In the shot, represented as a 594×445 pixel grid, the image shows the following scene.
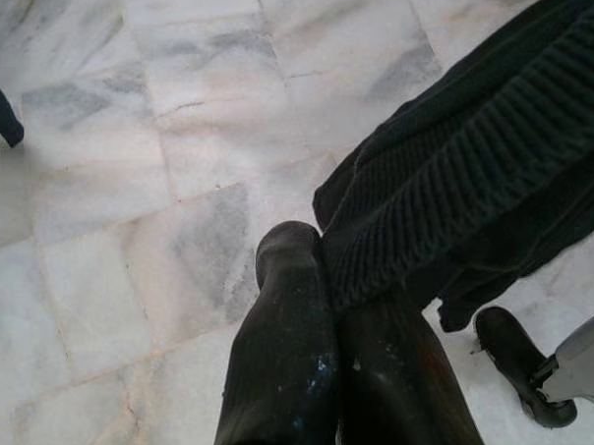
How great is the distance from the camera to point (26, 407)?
2.030 feet

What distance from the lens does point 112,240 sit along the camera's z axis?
2.253ft

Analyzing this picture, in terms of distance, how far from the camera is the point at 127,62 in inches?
31.35

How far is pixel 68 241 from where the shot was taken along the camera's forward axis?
689 mm

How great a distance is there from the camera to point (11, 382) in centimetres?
62.9

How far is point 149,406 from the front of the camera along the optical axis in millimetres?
616

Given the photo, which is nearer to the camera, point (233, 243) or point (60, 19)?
point (233, 243)

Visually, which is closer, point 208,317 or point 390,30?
point 208,317

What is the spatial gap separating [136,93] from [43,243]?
33.2 centimetres

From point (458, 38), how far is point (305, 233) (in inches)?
34.31

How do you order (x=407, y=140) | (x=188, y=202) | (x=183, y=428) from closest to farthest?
(x=407, y=140), (x=183, y=428), (x=188, y=202)

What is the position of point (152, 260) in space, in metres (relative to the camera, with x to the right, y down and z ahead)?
(-0.251, 0.067, 0.675)

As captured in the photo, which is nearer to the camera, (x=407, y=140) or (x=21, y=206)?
(x=407, y=140)

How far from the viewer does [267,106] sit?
0.76m

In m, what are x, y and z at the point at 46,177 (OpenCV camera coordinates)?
(-0.471, -0.085, 0.726)

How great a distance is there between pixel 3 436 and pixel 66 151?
495 millimetres

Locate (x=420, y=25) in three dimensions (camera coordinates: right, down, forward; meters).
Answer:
(0.251, -0.404, 0.813)

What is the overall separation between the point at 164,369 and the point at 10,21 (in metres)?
0.81

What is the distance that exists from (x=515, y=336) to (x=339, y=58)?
590 millimetres

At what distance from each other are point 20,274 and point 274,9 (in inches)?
28.05

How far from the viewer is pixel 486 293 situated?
141 millimetres

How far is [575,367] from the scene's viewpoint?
426 mm

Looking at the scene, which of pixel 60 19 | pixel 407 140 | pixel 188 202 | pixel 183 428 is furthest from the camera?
pixel 60 19
